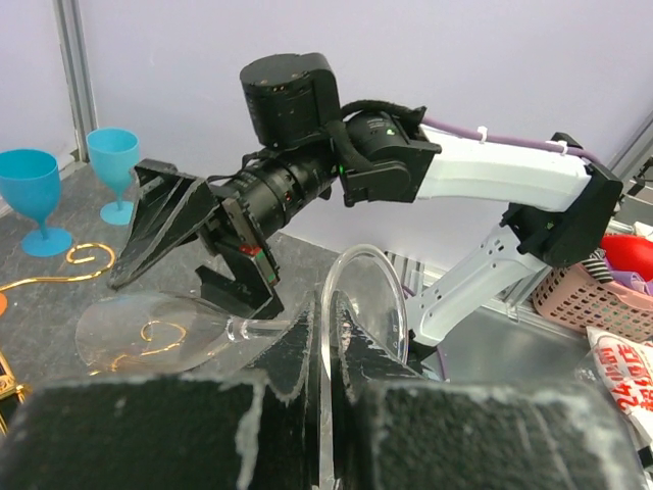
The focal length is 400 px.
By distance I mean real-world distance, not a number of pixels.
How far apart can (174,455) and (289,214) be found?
0.29 metres

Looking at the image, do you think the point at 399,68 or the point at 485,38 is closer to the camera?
the point at 485,38

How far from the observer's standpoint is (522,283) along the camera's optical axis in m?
0.86

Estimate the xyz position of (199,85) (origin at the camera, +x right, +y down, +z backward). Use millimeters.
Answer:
(-259, -309, -768)

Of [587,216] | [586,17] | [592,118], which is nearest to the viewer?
[587,216]

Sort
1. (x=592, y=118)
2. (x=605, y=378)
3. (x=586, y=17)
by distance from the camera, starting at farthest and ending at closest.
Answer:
(x=605, y=378)
(x=592, y=118)
(x=586, y=17)

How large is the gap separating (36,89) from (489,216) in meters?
0.90

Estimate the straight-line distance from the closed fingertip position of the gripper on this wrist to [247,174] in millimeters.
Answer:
190

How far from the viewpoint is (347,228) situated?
0.90 m

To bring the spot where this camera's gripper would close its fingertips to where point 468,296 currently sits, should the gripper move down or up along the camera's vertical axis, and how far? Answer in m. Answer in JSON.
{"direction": "down", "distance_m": 0.049}

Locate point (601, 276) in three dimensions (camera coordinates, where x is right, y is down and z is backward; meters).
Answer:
(0.514, 0.061, -0.754)

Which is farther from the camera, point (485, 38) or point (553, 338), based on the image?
point (553, 338)

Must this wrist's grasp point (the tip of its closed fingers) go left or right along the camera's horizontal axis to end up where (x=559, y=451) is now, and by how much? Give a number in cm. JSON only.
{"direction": "right", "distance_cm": 2.0}

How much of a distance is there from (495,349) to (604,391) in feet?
2.71

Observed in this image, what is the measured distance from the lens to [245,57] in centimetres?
71.5

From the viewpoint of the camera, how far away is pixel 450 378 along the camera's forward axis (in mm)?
703

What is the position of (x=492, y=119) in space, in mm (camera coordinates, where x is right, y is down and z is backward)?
(272, -212, -675)

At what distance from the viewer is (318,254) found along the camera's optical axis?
853 millimetres

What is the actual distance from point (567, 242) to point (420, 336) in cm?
22.9

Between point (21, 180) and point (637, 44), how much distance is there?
2.967 feet

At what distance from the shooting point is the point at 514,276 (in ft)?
1.58

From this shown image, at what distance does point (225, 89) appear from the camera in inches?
29.96

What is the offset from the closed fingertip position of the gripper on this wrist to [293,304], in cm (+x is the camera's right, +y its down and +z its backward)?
(-7.1, 9.2, -58.8)

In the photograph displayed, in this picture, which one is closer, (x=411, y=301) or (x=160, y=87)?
(x=411, y=301)

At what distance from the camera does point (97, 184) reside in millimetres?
840

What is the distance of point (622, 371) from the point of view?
2.500 feet
